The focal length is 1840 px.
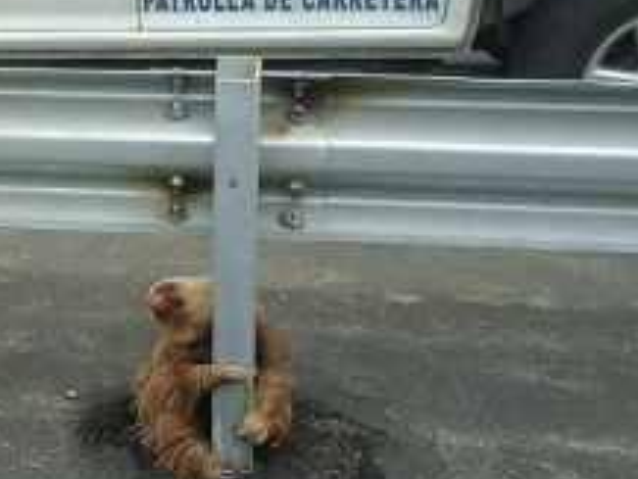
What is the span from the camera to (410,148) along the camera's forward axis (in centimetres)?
254

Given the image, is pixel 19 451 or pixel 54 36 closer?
pixel 54 36

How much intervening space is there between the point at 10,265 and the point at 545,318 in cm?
84

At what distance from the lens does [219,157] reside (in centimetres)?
256

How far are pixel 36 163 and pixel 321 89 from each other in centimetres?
41

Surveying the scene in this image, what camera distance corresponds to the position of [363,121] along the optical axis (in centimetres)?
252

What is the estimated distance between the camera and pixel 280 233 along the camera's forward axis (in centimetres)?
271

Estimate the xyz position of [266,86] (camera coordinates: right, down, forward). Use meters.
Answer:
(-0.07, -0.21, 2.53)

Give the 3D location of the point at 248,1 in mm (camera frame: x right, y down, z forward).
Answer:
(-85, -291, 2249)

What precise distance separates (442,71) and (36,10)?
1.75 ft

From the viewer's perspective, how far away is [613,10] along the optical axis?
2283 millimetres

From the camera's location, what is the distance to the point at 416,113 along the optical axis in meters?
2.48

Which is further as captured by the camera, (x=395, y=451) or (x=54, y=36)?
(x=395, y=451)

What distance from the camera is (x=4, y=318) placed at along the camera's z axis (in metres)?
2.83

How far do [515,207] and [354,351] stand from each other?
36 cm

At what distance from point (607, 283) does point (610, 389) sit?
0.16m

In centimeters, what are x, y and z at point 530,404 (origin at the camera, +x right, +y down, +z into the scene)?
(31, 24, 281)

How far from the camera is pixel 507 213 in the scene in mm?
2658

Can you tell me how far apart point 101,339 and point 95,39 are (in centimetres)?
74

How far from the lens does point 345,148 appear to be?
258cm
